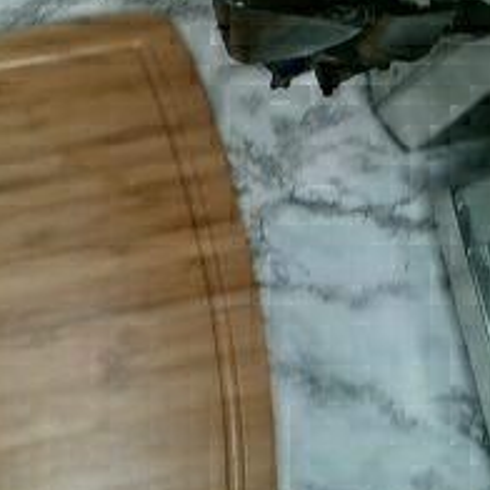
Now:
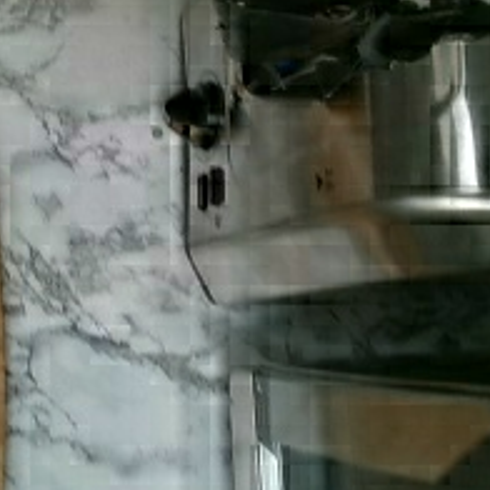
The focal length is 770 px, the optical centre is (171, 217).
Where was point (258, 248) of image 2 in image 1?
[432, 75]
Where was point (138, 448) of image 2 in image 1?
[364, 286]
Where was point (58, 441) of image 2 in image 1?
[297, 287]
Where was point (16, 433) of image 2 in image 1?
[262, 285]
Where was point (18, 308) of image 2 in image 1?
[244, 189]
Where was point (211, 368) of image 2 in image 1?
[416, 212]
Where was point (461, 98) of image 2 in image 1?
out of view
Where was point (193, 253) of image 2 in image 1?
[380, 111]
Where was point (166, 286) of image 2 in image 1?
[362, 150]
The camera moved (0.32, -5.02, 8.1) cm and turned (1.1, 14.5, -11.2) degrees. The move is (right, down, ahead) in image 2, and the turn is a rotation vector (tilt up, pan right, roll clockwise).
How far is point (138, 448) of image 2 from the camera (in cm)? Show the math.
Match in image 1: (364, 286)
Lens distortion: small
Corrected for the turn = (364, 286) rotated by (-1.1, -14.5, 11.2) degrees = (149, 315)
Shift in y = 315 - 448 = -133 px
Pixels from centre = 315 - 217 = 98 px
Depth = (focal length × move down - pixels from centre × move ahead) / shift = (770 × (-5.02) - 98 × 8.1) / (-133) = (-3865.4 - 793.8) / (-133) = -4659.2 / (-133) = 35.0 cm
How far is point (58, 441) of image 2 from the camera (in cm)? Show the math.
Match in image 1: (297, 287)
Lens distortion: small
Corrected for the turn = (297, 287) rotated by (-1.1, -14.5, 11.2) degrees = (85, 305)
Shift in y = 305 - 441 = -136 px
Pixels from centre = 305 - 217 = 88 px
Depth = (focal length × move down - pixels from centre × move ahead) / shift = (770 × (-5.02) - 88 × 8.1) / (-136) = (-3865.4 - 712.8) / (-136) = -4578.2 / (-136) = 33.7 cm
